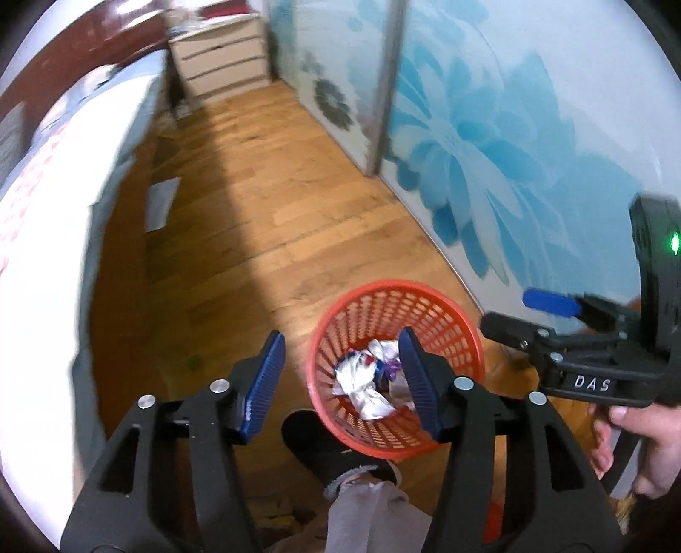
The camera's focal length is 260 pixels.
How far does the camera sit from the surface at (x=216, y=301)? It's about 25.2in away.
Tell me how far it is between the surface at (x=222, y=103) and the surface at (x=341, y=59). They're about 36.2in apart.
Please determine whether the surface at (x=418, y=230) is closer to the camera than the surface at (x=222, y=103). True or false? true
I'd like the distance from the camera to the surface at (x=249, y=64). Depth: 42.1in.
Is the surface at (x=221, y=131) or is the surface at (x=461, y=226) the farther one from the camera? The surface at (x=221, y=131).
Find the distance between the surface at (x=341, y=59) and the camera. It's 25.1in away.
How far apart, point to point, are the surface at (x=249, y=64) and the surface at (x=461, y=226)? 56.2in
